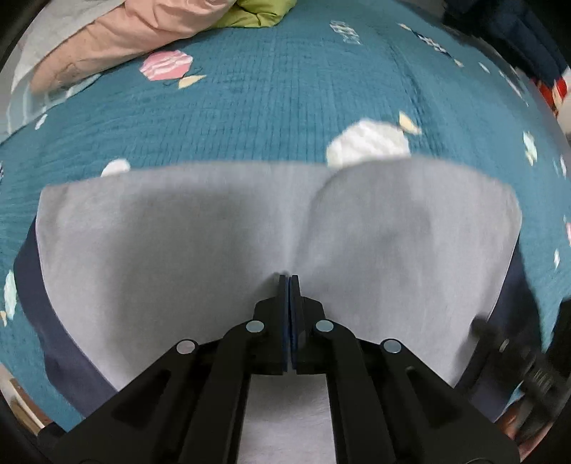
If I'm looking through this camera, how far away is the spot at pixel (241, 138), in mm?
I'd estimate 167 mm.
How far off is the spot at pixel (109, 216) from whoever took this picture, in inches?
That's 5.1 in.
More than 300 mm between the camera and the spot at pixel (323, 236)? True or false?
False
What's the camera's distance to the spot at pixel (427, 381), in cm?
Maybe 4.6 cm.
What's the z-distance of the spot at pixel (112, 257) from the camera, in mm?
Around 124 mm.
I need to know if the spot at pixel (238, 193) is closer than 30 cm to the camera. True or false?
True
